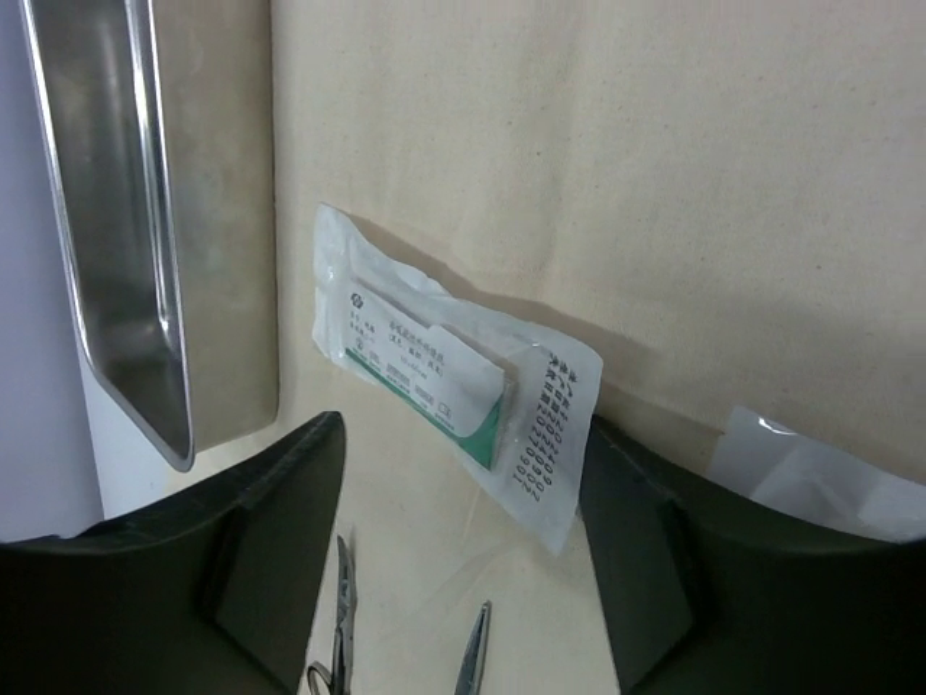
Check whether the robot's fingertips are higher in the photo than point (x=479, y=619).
yes
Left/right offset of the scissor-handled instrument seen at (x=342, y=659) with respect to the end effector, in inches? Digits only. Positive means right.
-2.2
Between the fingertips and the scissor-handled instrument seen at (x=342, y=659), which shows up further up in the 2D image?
the fingertips
